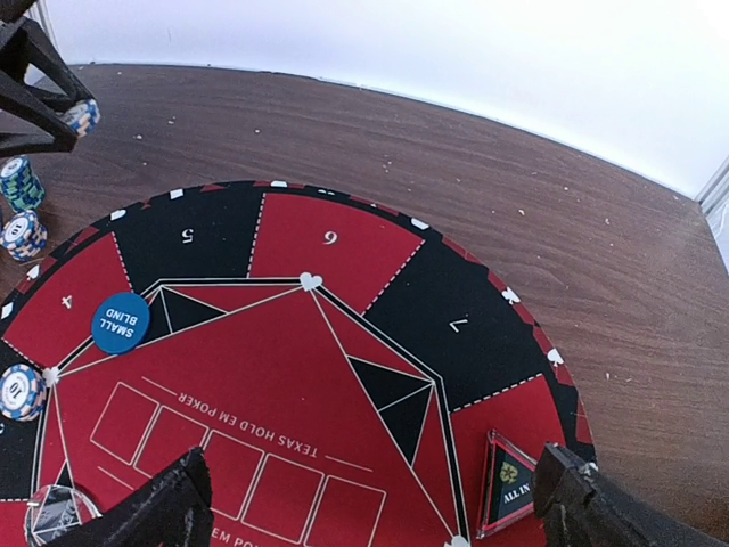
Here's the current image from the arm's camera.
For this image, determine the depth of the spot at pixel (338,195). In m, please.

0.330 meters

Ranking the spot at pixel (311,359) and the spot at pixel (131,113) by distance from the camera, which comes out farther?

the spot at pixel (131,113)

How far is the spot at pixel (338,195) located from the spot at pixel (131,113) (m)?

0.300 meters

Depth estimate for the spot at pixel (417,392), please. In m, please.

0.236 meters

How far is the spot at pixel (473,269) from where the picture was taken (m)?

0.299 meters

